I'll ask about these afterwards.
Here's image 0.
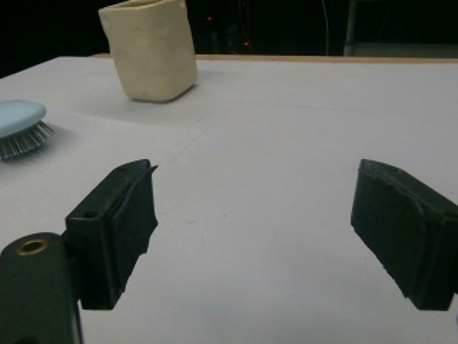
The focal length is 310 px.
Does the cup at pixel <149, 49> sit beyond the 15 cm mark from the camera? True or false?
true

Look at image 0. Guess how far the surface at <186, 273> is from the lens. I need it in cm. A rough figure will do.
17 cm

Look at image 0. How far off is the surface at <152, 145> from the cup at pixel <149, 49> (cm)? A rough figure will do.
12 cm

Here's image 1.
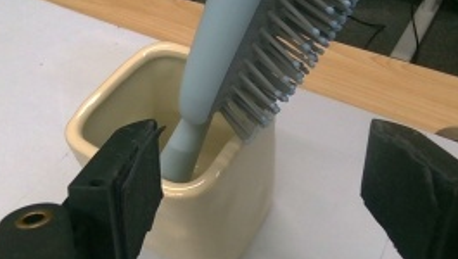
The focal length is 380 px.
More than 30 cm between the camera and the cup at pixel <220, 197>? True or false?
false

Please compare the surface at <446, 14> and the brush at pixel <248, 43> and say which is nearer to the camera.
the brush at pixel <248, 43>

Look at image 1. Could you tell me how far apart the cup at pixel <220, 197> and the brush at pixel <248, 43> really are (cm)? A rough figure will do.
7 cm

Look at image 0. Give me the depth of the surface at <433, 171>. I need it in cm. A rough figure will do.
22 cm

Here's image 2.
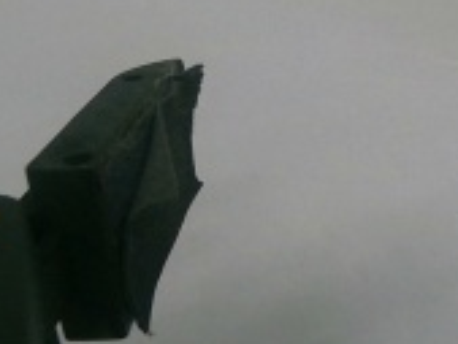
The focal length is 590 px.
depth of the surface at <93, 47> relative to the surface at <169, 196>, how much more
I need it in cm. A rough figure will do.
10 cm

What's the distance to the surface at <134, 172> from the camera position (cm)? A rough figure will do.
9 cm

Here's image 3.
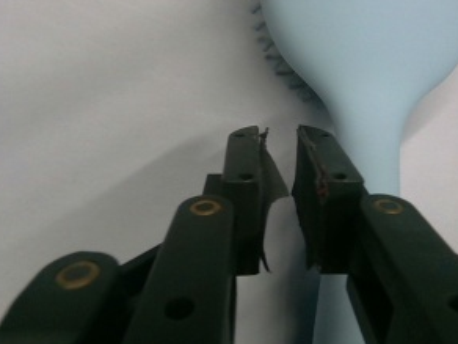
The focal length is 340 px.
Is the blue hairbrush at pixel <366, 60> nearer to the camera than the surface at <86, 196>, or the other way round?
the blue hairbrush at pixel <366, 60>

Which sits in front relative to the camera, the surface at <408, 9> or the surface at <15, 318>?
the surface at <15, 318>

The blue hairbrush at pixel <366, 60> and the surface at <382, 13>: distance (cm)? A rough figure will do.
1 cm

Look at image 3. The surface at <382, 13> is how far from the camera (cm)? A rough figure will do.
8 cm

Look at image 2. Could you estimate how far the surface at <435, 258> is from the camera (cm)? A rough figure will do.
15 cm

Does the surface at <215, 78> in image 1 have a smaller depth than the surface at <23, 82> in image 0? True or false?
true

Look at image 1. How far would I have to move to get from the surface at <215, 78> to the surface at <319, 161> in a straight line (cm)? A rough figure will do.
17 cm

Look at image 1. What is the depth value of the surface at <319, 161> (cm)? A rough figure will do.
28 cm

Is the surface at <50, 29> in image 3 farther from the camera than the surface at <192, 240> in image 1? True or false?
false

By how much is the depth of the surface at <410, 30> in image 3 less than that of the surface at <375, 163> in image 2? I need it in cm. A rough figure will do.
9 cm

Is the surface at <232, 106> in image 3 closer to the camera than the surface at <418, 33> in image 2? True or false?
true

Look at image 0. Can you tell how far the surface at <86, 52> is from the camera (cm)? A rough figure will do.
126 cm

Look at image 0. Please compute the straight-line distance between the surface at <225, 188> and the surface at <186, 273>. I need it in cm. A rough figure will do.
7 cm

